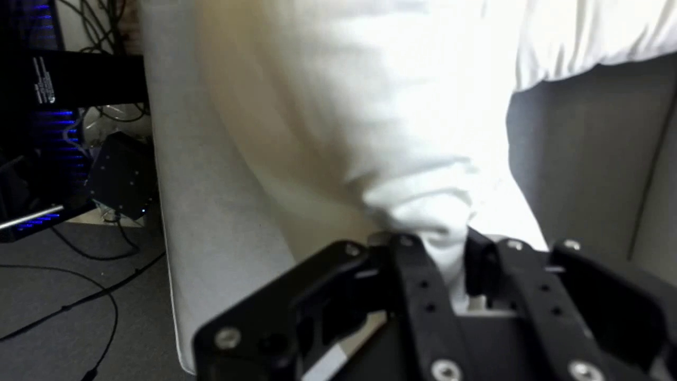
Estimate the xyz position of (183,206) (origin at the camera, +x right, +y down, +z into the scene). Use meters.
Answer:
(-0.216, 0.023, 0.530)

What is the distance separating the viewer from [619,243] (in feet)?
1.520

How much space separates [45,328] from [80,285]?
0.207m

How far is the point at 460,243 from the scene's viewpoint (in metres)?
0.132

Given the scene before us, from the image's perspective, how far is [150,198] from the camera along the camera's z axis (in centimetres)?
80.2

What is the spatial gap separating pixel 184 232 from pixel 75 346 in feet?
3.146

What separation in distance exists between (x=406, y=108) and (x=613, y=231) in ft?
1.479

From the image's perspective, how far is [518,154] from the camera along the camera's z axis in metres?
0.456

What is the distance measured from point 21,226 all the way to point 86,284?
400mm

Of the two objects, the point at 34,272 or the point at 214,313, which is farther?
the point at 34,272

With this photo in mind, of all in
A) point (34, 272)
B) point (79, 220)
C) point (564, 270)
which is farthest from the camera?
point (34, 272)

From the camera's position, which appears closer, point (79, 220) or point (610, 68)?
point (610, 68)

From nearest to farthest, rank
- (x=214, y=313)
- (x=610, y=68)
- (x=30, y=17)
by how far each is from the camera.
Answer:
(x=610, y=68), (x=214, y=313), (x=30, y=17)

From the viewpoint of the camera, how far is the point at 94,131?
0.821 m

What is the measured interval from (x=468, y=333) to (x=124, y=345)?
134.3cm

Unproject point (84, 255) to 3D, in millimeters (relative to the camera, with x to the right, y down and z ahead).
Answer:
(-721, 185, 1089)

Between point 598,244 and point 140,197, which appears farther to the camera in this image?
point 140,197

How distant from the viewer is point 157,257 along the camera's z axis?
1.055m

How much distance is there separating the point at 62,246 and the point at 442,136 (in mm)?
1270

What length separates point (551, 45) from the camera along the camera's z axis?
0.295 m

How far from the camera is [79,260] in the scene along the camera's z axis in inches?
43.11

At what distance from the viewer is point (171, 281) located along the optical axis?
22.59 inches

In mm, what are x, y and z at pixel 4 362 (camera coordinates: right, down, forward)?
(-1060, 544, 1221)
